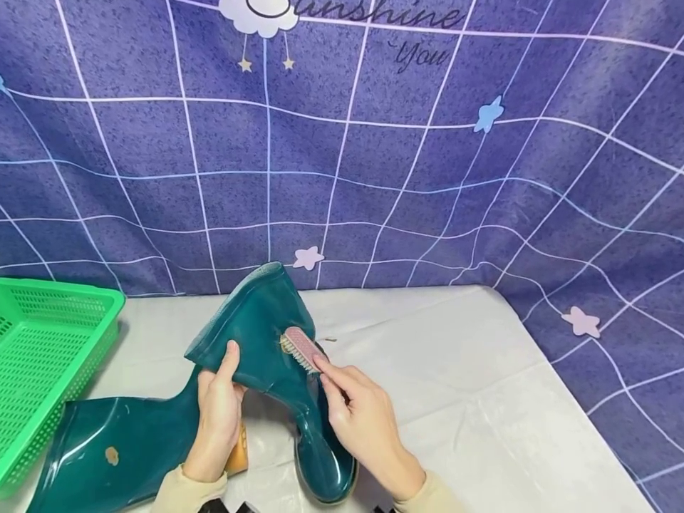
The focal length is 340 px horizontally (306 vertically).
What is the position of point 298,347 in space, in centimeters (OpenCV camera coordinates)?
(-5.9, 13.6, 45.6)

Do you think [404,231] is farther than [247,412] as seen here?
Yes

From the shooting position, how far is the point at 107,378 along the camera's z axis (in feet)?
1.787

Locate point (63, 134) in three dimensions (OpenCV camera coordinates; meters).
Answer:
(-0.344, -0.168, 0.390)

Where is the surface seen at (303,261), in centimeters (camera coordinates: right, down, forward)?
(-7.7, 1.1, 67.0)

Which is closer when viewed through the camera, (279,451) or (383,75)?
(383,75)

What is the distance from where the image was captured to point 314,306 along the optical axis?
0.711m

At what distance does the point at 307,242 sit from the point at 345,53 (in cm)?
34.8

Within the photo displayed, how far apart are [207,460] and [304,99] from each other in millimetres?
458

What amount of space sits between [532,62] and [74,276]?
2.698 feet

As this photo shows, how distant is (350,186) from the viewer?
21.69 inches

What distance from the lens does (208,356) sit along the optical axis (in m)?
0.392

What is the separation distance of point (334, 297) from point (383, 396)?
328 mm

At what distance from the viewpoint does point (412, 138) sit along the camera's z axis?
0.458 meters

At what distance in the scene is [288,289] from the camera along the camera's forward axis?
470 mm

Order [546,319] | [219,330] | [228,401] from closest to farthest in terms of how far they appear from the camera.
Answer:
[228,401] → [219,330] → [546,319]

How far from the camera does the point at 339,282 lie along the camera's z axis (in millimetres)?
740

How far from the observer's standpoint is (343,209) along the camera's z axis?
0.589 meters

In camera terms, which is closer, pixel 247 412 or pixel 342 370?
pixel 342 370

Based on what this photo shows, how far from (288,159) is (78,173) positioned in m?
0.307

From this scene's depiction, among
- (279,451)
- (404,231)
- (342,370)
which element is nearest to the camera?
(342,370)

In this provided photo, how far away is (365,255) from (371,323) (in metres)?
0.154

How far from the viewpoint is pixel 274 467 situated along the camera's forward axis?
47.5 centimetres
